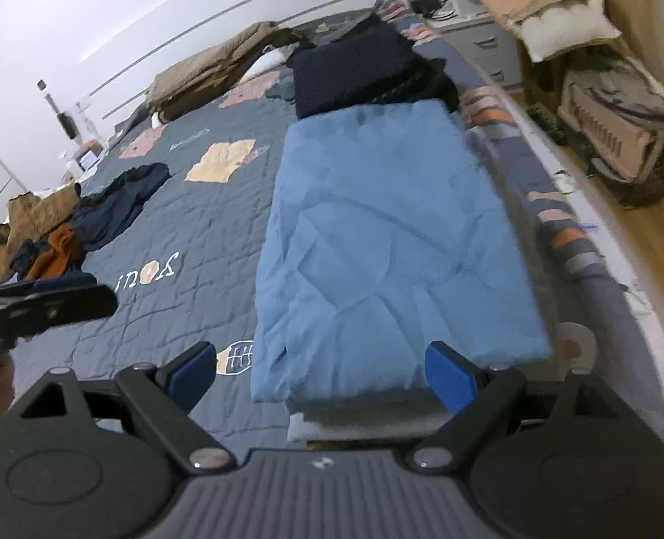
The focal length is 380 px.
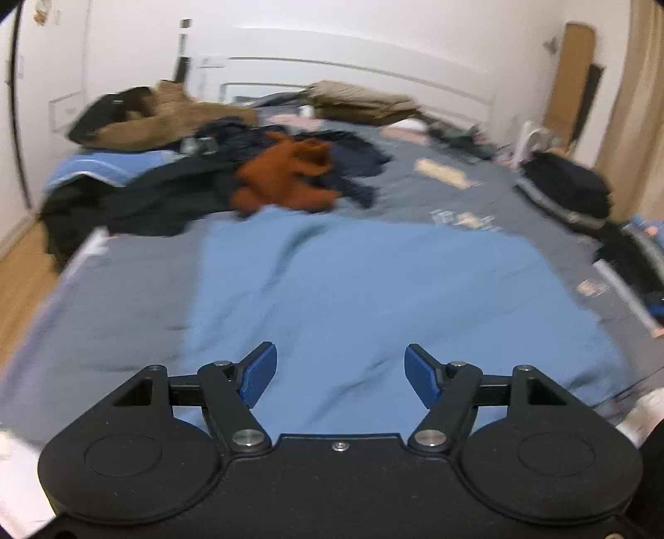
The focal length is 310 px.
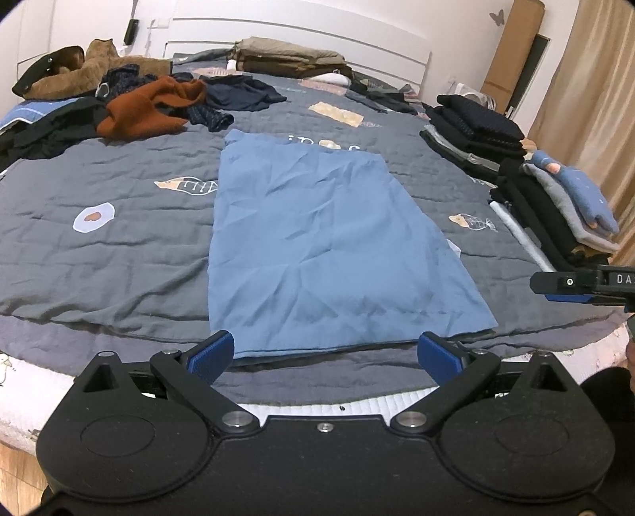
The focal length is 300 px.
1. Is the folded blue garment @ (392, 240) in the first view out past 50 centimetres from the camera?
No
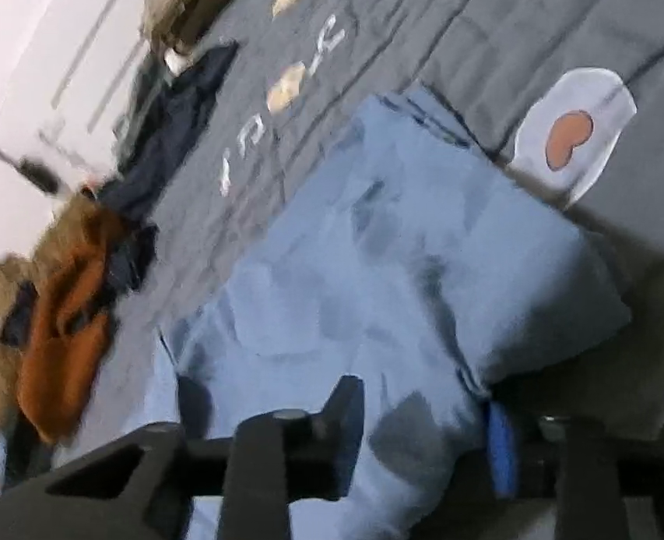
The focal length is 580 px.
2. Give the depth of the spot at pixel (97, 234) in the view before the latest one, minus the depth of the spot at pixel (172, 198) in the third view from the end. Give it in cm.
-21.2 centimetres
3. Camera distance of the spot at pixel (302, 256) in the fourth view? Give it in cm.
28.2 centimetres
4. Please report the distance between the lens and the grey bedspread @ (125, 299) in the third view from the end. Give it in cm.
35.2 centimetres
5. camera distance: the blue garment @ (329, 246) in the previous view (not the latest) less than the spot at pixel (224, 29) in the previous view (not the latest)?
Yes
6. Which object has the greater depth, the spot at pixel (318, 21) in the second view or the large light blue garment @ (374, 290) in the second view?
The spot at pixel (318, 21) in the second view
